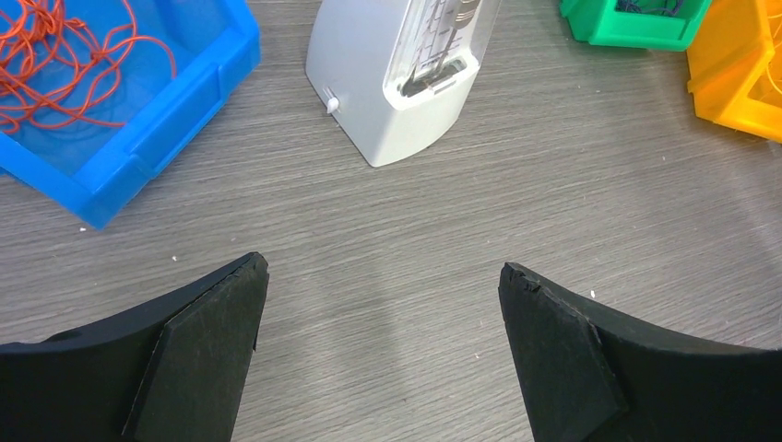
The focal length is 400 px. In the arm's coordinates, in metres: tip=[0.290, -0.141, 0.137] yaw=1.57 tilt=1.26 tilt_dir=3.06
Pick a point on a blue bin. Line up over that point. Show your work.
Blue bin: pixel (88, 163)
Where the gripper would land: (340, 317)
Error right in the image ≈ -0.139 m
Error up in the image ≈ 0.064 m
Image right, in the arm's axes = (cos(yaw), sin(yaw)) = (cos(1.57), sin(1.57)) = (0.001, 1.000)
Image up, in the arm's axes = (-sin(yaw), cos(yaw)) = (-1.000, 0.001)
Move = error right * image right + error up * image up = -0.139 * (0.001, 1.000) + 0.064 * (-1.000, 0.001) = (-0.064, -0.139) m
Target = tip + move = (0.290, -0.141) + (-0.064, -0.139) = (0.226, -0.280) m
Length of the move = sqrt((-0.064)^2 + (-0.139)^2) = 0.153 m
Lined up already (within 0.02 m)? 0.153 >= 0.02, so no
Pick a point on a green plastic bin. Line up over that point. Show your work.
Green plastic bin: pixel (607, 27)
Where the gripper would land: (340, 317)
Error right in the image ≈ 0.231 m
Error up in the image ≈ 0.265 m
Image right, in the arm's axes = (cos(yaw), sin(yaw)) = (cos(1.57), sin(1.57)) = (0.001, 1.000)
Image up, in the arm's axes = (-sin(yaw), cos(yaw)) = (-1.000, 0.001)
Move = error right * image right + error up * image up = 0.231 * (0.001, 1.000) + 0.265 * (-1.000, 0.001) = (-0.265, 0.231) m
Target = tip + move = (0.290, -0.141) + (-0.265, 0.231) = (0.025, 0.090) m
Length of the move = sqrt((-0.265)^2 + 0.231^2) = 0.352 m
Lined up already (within 0.02 m)? 0.352 >= 0.02, so no
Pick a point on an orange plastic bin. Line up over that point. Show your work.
Orange plastic bin: pixel (734, 57)
Where the gripper would land: (340, 317)
Error right in the image ≈ 0.357 m
Error up in the image ≈ 0.245 m
Image right, in the arm's axes = (cos(yaw), sin(yaw)) = (cos(1.57), sin(1.57)) = (0.001, 1.000)
Image up, in the arm's axes = (-sin(yaw), cos(yaw)) = (-1.000, 0.001)
Move = error right * image right + error up * image up = 0.357 * (0.001, 1.000) + 0.245 * (-1.000, 0.001) = (-0.245, 0.357) m
Target = tip + move = (0.290, -0.141) + (-0.245, 0.357) = (0.045, 0.216) m
Length of the move = sqrt((-0.245)^2 + 0.357^2) = 0.433 m
Lined up already (within 0.02 m)? 0.433 >= 0.02, so no
